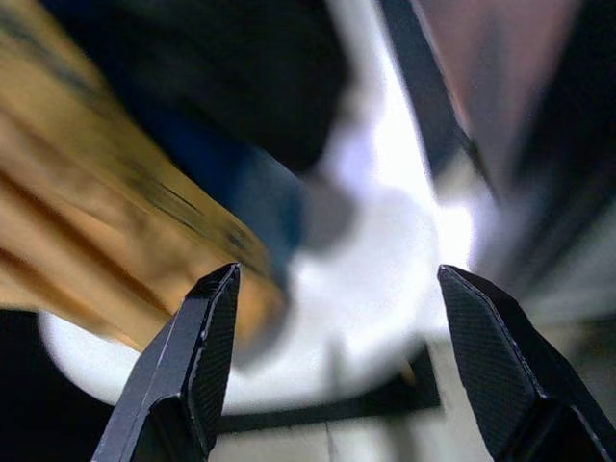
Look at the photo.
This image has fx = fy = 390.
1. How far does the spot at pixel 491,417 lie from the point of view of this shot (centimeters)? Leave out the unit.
8.4
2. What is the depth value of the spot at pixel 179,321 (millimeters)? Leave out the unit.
83
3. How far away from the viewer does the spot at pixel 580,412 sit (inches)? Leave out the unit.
2.6
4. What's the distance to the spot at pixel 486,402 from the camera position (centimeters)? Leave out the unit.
8.7
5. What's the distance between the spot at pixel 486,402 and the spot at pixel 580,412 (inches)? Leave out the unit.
1.0
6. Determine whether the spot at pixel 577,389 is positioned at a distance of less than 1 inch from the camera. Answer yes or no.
no
